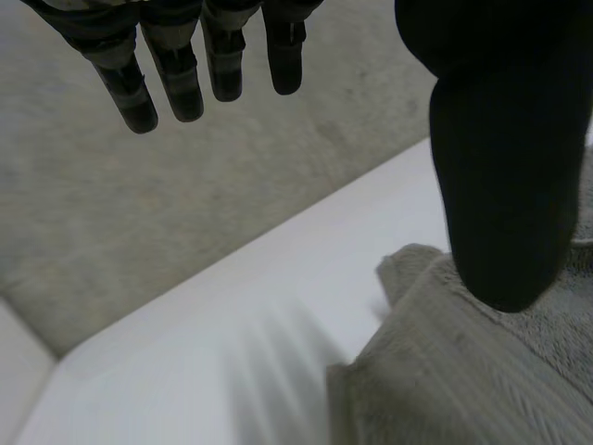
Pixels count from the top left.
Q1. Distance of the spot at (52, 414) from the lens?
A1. 43.0 cm

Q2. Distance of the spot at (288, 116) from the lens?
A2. 63.9 cm

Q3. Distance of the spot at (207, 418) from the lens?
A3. 31.0 cm

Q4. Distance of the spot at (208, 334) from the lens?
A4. 43.5 cm

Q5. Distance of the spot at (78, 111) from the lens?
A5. 53.7 cm

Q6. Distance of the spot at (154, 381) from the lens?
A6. 39.4 cm

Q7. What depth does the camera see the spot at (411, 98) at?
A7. 71.0 cm

